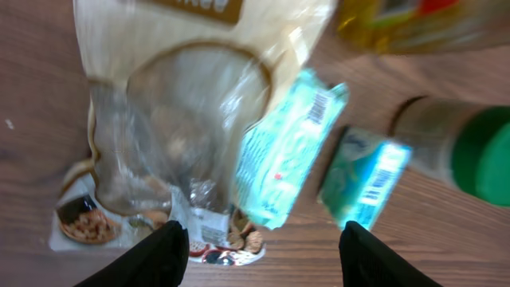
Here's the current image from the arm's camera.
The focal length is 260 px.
In the gripper's frame of reference, is the green-lidded jar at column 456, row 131 up or down from the jaws' axis, and how much?
2 millimeters up
How far left/right must the TCP travel to sit in line with the green-lidded jar?
140 millimeters to the right
What's the approach-axis offset to the green-lidded jar from the fingertips?
94 millimeters
